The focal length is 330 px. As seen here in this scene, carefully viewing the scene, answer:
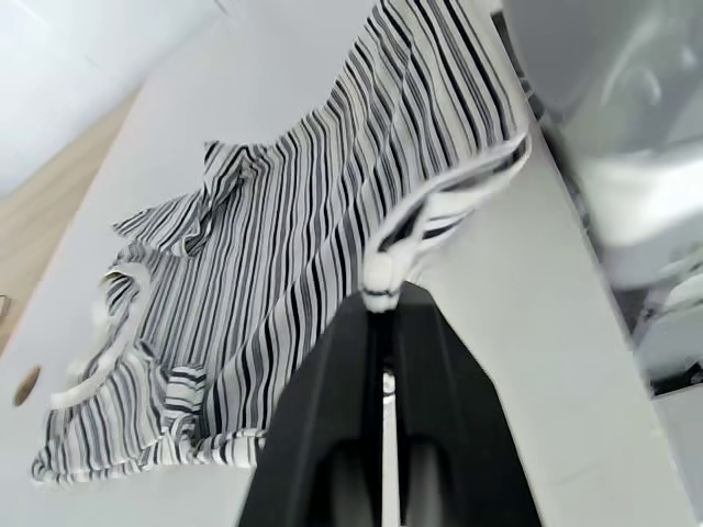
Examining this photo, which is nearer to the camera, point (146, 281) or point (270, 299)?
point (270, 299)

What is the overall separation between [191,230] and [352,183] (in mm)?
178

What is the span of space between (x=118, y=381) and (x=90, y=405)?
39 millimetres

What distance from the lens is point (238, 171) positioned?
12.61 inches

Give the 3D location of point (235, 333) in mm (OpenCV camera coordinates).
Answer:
(-90, 37, 233)

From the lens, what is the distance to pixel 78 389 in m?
0.300

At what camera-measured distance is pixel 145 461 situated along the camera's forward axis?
0.754 feet

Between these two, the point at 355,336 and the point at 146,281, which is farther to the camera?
the point at 146,281

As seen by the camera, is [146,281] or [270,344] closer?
[270,344]

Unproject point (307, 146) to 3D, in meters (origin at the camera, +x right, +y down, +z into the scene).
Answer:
(-0.051, -0.121, 0.299)

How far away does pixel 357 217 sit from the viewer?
0.216 meters

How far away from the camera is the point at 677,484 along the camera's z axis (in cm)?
11.2

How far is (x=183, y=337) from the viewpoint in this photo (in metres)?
0.257

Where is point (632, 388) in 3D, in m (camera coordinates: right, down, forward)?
(0.105, 0.042, 0.131)

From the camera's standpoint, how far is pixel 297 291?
0.721 feet

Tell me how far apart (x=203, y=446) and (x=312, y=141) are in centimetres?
25.1

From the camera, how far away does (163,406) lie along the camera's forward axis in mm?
235

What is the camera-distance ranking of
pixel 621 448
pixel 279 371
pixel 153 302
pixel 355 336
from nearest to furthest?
pixel 355 336
pixel 621 448
pixel 279 371
pixel 153 302

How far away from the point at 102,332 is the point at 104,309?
3.4 cm

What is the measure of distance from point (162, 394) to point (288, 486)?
241mm

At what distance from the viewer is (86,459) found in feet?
0.844

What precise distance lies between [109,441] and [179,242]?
17.5cm

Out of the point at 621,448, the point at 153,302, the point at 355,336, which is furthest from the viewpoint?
the point at 153,302
